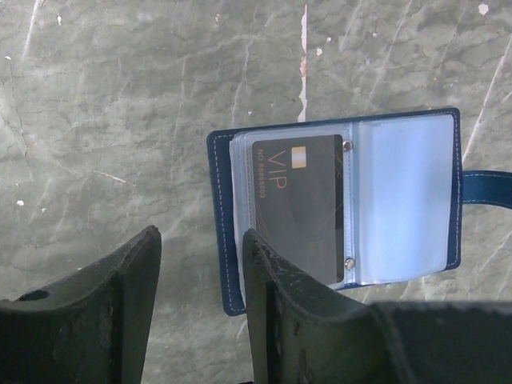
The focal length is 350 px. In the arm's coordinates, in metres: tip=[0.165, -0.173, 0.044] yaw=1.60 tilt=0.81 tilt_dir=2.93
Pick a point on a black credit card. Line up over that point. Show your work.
Black credit card: at (297, 163)
Where the gripper would land: (186, 218)
Error right in the picture: about 0.056 m
Error up in the picture: about 0.030 m
Picture right, in the arm's axes = (cos(yaw), sin(yaw)) = (cos(1.60), sin(1.60)) = (-0.029, 1.000)
Picture up, in the arm's axes = (-sin(yaw), cos(yaw)) = (-1.000, -0.029)
Move = error right * picture right + error up * picture up = 0.056 * (-0.029, 1.000) + 0.030 * (-1.000, -0.029) = (-0.032, 0.055) m
New position = tip + move = (0.165, -0.173) + (-0.032, 0.055) = (0.133, -0.118) m
Distance to move = sqrt((-0.032)^2 + 0.055^2) = 0.064 m
Already lined up (within 0.02 m)? 0.064 >= 0.02, so no
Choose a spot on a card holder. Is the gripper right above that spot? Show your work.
Card holder: at (410, 188)
Where the gripper would land: (186, 218)
Error right in the picture: about 0.129 m
Error up in the picture: about 0.016 m
Picture right, in the arm's axes = (cos(yaw), sin(yaw)) = (cos(1.60), sin(1.60)) = (-0.029, 1.000)
Picture up, in the arm's axes = (-sin(yaw), cos(yaw)) = (-1.000, -0.029)
Move = error right * picture right + error up * picture up = 0.129 * (-0.029, 1.000) + 0.016 * (-1.000, -0.029) = (-0.020, 0.129) m
New position = tip + move = (0.165, -0.173) + (-0.020, 0.129) = (0.145, -0.044) m
Distance to move = sqrt((-0.020)^2 + 0.129^2) = 0.131 m
Lined up (within 0.02 m)? 0.131 >= 0.02, so no
